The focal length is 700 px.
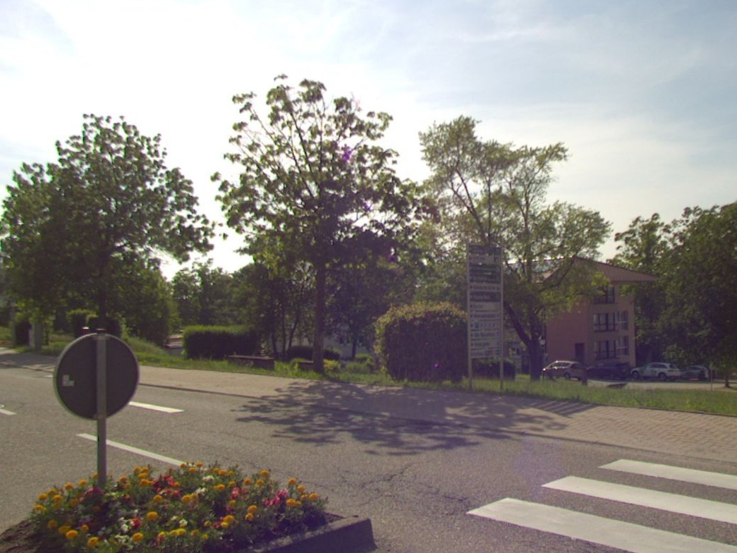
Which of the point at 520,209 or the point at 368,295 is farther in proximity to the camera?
the point at 520,209

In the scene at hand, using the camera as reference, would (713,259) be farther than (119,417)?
Yes

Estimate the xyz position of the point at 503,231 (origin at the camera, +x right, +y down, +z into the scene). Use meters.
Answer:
(9.60, -3.06, 49.30)

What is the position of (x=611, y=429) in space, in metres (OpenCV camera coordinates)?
(3.09, 1.88, 8.71)

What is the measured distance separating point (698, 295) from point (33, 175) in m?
33.8

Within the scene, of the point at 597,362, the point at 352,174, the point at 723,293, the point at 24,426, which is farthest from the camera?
the point at 597,362

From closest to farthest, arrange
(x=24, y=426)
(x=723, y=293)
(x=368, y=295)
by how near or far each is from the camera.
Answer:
(x=24, y=426) → (x=723, y=293) → (x=368, y=295)

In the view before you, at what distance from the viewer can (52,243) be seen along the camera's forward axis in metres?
33.8

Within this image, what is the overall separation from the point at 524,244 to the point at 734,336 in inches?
525

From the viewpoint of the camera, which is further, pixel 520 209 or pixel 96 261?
pixel 520 209

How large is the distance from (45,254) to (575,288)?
3221 cm

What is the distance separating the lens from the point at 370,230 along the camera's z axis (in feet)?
51.0

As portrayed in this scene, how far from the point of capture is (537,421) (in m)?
9.57

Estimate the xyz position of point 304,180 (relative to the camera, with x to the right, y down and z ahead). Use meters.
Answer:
(-1.46, -2.16, 16.59)

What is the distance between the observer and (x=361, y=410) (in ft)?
37.9

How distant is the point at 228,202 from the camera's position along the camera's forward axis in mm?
16330

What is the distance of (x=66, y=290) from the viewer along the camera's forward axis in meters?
32.7

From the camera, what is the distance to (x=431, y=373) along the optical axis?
17.0m

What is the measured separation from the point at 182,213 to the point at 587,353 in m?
50.1

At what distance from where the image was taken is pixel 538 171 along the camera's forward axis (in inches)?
1887

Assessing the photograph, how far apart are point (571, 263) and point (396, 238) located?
97.2ft

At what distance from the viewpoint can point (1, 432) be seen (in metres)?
9.91

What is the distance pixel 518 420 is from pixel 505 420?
18cm
